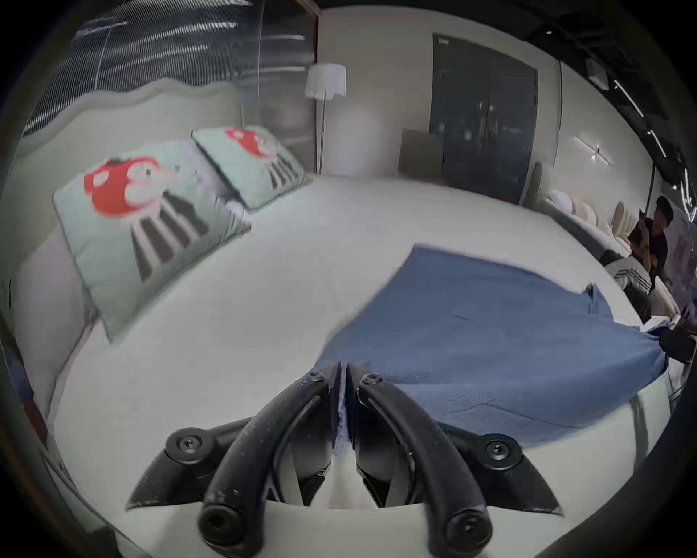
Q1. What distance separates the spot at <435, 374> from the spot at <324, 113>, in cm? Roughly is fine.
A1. The distance is about 276 centimeters.

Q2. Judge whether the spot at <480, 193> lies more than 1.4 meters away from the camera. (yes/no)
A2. Yes.

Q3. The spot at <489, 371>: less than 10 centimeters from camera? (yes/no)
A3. No.

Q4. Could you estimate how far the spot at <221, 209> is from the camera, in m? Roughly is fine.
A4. The camera is 0.41 meters from the spot at <221, 209>.

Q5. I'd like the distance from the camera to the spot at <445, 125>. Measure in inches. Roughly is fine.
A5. 72 inches.

